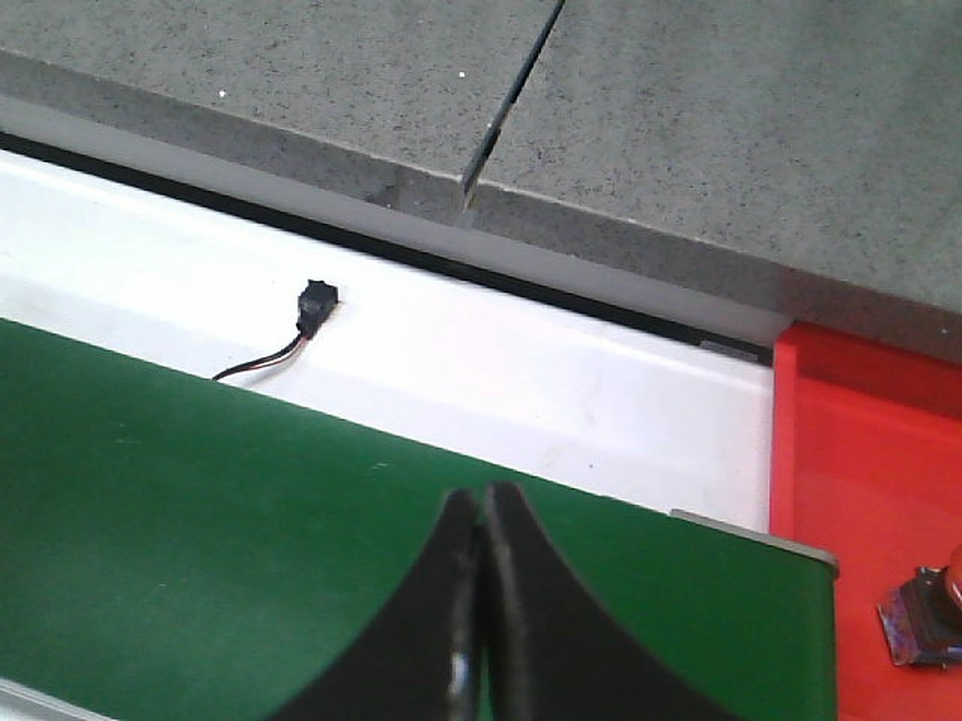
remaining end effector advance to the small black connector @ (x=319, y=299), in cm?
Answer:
36.9 cm from the fingertips.
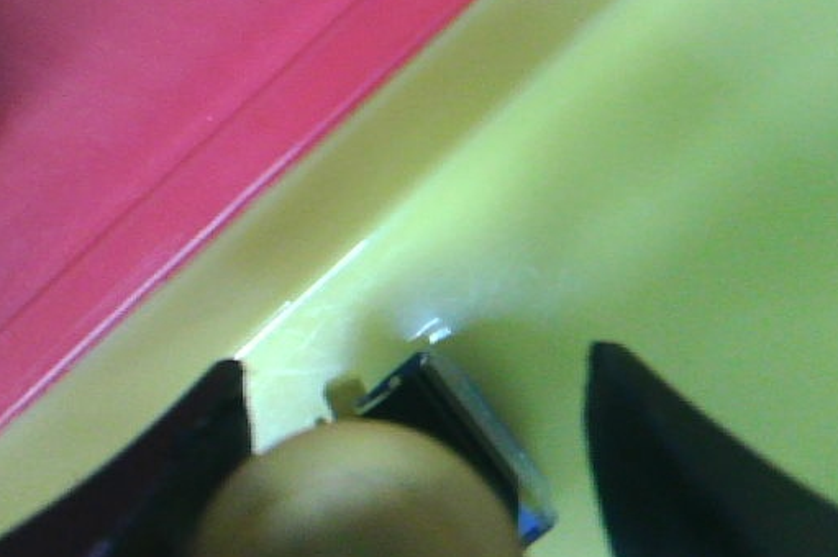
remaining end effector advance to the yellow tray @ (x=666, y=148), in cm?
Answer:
5.0 cm from the fingertips.
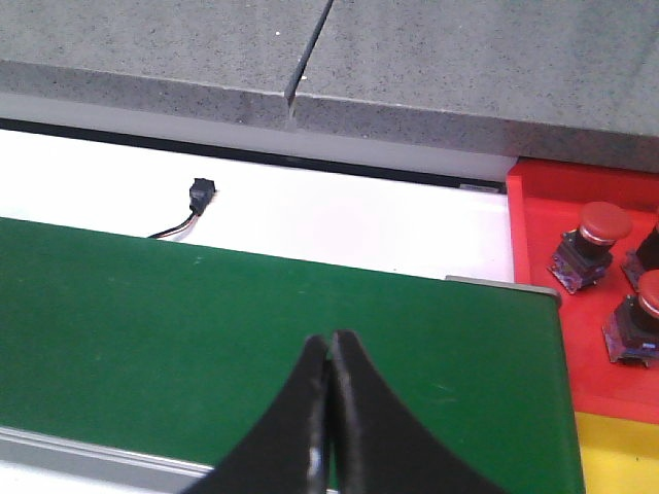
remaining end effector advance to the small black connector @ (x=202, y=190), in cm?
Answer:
38.1 cm from the fingertips.
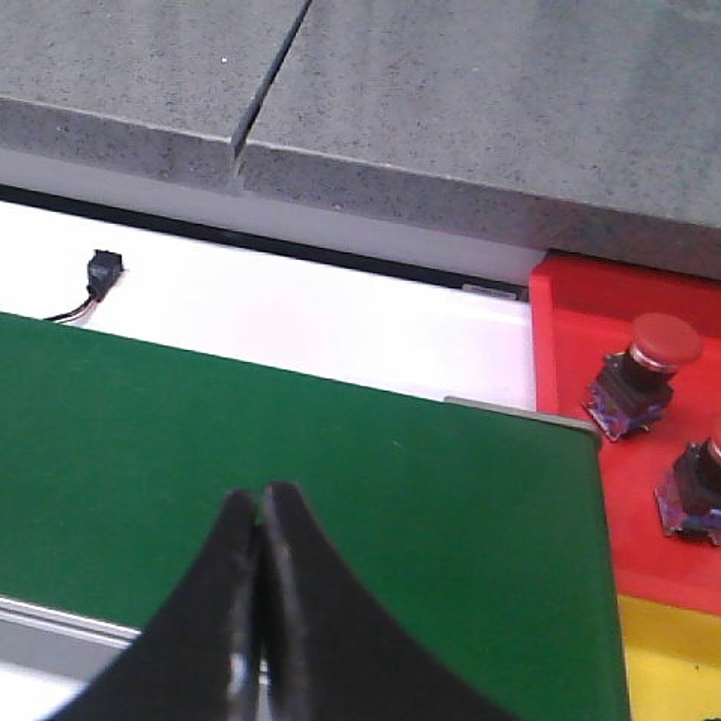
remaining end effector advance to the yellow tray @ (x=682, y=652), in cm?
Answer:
18.8 cm from the fingertips.
